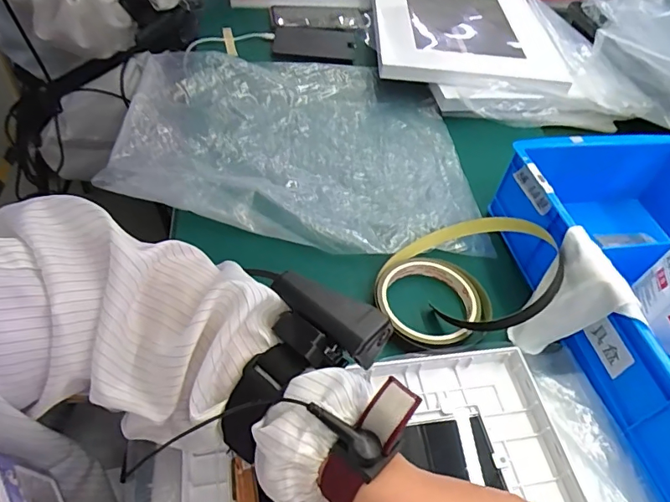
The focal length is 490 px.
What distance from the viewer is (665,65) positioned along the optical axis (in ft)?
1.81

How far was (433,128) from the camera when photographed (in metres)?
0.62

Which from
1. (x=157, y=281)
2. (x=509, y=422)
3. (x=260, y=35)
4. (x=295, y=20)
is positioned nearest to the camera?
(x=157, y=281)

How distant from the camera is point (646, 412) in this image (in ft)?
1.13

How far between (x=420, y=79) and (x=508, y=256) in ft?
0.92

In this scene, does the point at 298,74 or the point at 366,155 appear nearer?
the point at 366,155

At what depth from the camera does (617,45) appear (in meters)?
0.59

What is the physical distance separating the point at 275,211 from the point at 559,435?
0.30 metres

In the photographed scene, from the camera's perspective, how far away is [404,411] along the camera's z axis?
234 millimetres

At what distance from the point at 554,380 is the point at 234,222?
308mm

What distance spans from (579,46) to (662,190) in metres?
0.29

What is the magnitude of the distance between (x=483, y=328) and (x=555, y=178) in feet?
0.70

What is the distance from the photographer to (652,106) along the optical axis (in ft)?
1.99

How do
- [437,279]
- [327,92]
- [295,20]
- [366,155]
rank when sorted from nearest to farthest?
1. [437,279]
2. [366,155]
3. [327,92]
4. [295,20]

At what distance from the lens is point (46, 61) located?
0.80 metres

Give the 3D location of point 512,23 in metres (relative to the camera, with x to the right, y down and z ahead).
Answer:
(0.303, -0.389, 0.827)

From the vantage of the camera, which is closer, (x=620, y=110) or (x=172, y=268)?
(x=172, y=268)

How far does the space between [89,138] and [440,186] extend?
2.310 feet

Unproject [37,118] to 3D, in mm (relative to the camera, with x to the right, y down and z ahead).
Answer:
(-551, -246, 899)

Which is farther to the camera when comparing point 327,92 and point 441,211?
point 327,92

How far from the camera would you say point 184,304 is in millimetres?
277

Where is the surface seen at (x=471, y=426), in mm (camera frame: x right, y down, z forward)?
(99, 127, 352)

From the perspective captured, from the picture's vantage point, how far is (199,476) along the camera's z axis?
311 millimetres
